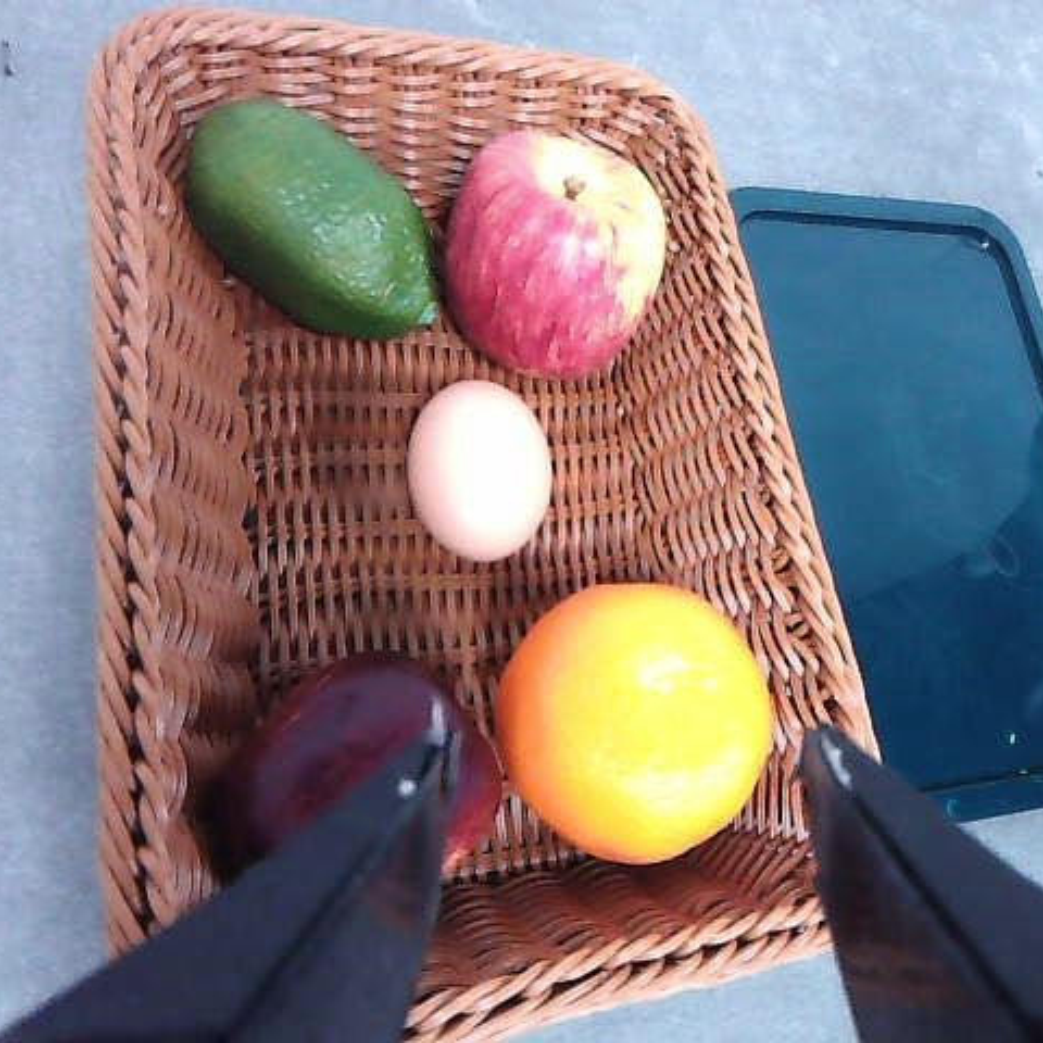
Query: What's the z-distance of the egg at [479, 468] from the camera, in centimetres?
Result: about 29.3 cm
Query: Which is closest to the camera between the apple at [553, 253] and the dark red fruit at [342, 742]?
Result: the dark red fruit
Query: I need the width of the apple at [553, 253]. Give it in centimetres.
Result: about 6.8 cm
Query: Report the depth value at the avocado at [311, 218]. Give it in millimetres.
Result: about 291 mm
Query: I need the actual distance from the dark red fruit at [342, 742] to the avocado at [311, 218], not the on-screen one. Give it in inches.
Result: about 6.1 in
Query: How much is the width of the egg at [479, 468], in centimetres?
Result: about 4.3 cm
